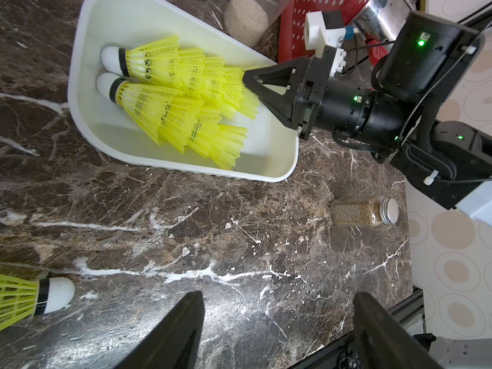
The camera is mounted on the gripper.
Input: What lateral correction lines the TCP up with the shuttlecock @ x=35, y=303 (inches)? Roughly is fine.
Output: Left 8 in
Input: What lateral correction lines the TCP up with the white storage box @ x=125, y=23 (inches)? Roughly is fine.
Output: Left 6 in
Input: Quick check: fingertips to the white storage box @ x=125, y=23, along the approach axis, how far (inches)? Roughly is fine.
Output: ~8 in
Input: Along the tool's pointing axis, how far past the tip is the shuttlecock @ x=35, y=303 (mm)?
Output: ~46 mm
